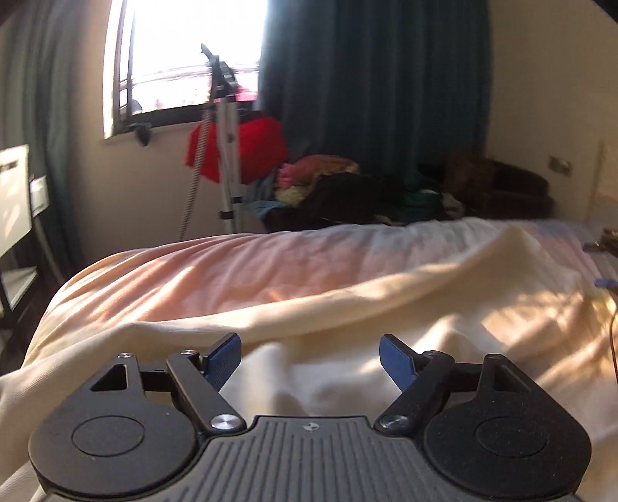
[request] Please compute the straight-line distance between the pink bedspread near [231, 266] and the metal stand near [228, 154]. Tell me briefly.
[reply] Close to 61.1 centimetres.
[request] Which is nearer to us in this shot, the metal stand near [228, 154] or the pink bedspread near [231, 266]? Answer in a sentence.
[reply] The pink bedspread is closer to the camera.
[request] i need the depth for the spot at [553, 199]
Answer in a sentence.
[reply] Its depth is about 114.3 centimetres.
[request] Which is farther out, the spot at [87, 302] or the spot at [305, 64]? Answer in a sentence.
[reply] It's the spot at [305, 64].
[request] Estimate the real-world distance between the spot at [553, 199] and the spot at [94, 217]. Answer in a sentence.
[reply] I get 251.4 centimetres.
